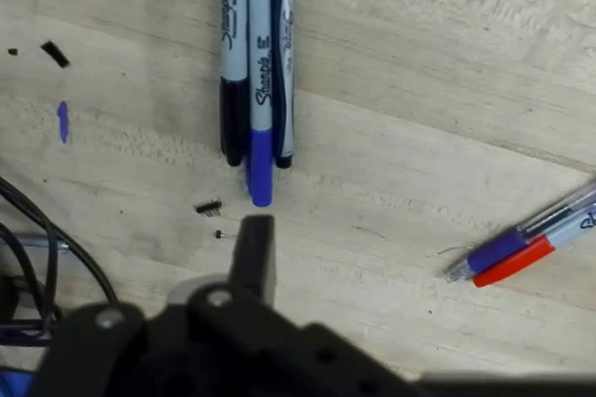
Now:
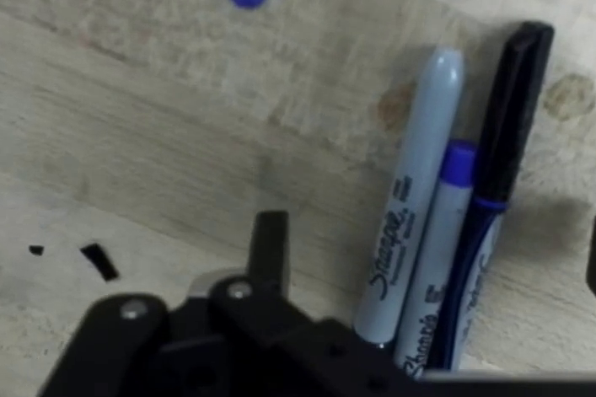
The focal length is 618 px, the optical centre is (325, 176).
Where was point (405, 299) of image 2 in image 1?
[247, 49]
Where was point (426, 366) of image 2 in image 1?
[271, 95]
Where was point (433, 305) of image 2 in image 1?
[264, 50]
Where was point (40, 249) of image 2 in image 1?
[15, 51]
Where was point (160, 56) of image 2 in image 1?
out of view
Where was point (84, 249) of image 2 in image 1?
[43, 47]
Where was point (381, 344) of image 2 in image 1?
[238, 81]
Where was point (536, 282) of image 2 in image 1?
[329, 31]
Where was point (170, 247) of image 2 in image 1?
[97, 38]
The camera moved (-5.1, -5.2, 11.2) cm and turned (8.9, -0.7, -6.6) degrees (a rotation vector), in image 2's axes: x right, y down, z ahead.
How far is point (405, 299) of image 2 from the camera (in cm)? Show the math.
Same point in image 1: (247, 49)
Lens distortion: small
With the camera's turn undone = (247, 49) rotated by (-8.9, 0.7, 6.6) degrees = (265, 139)
Shift in y = 139 - 299 = -160 px
Pixels from centre = 139 - 176 = -37 px
Depth = (focal length × move down - pixels from centre × move ahead) / shift = (618 × (-5.2) - (-37) × 11.2) / (-160) = (-3213.6 - (-414.4)) / (-160) = -2799.2 / (-160) = 17.5 cm
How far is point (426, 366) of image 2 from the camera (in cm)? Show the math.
Same point in image 1: (271, 95)
Lens distortion: small
With the camera's turn undone = (271, 95) rotated by (-8.9, 0.7, 6.6) degrees = (283, 186)
Shift in y = 186 - 366 = -180 px
Pixels from centre = 186 - 176 = 10 px
Depth = (focal length × move down - pixels from centre × move ahead) / shift = (618 × (-5.2) - 10 × 11.2) / (-180) = (-3213.6 - 112) / (-180) = -3325.6 / (-180) = 18.5 cm
